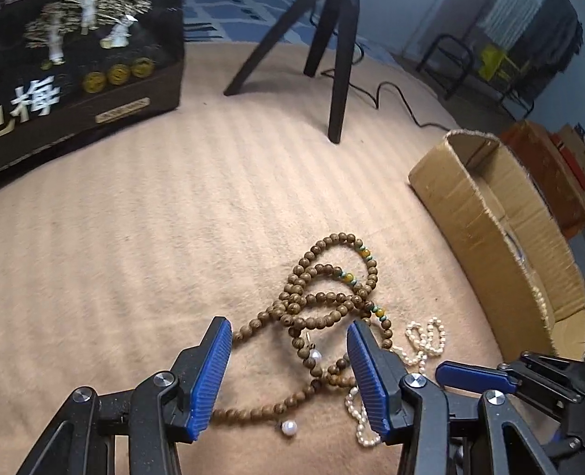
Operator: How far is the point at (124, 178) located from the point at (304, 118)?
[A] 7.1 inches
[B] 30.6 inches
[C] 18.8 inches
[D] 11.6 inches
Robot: [A] 7.1 inches
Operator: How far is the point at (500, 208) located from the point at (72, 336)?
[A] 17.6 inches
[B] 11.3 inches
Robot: [A] 17.6 inches
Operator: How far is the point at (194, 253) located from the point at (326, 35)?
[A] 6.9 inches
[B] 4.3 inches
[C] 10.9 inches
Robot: [C] 10.9 inches
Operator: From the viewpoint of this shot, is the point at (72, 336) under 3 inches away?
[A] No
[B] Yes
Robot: [A] No
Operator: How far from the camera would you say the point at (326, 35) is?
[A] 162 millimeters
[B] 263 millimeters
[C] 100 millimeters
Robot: [B] 263 millimeters
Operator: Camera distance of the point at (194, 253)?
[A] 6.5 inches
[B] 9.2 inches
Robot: [A] 6.5 inches
